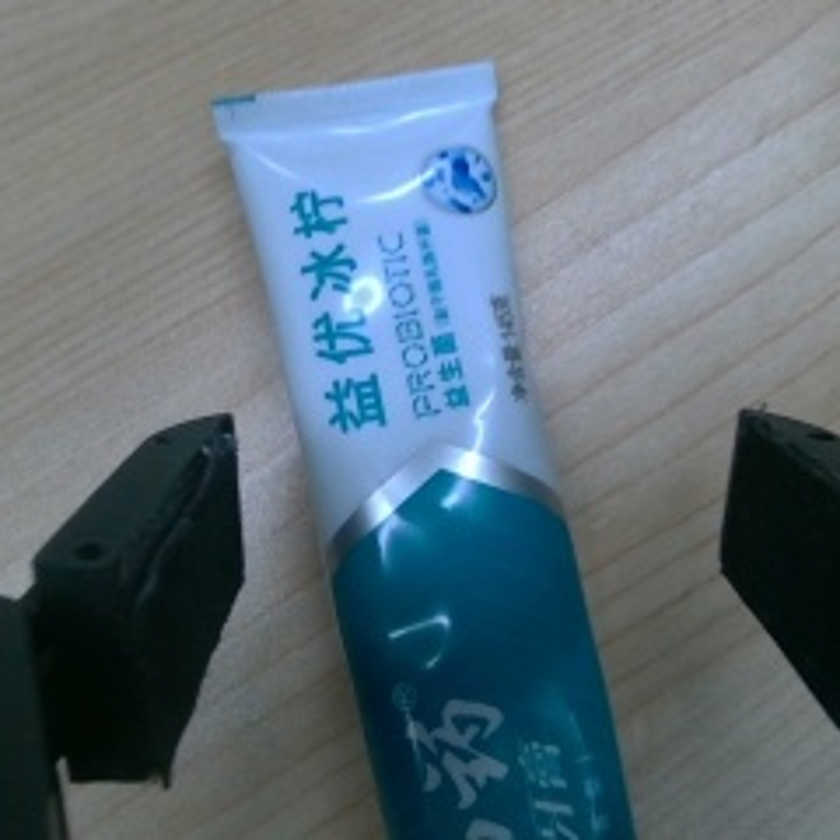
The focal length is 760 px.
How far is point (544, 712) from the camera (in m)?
0.099
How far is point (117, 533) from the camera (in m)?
0.068
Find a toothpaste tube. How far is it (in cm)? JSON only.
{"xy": [365, 166], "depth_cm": 11.8}
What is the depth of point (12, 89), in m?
0.136
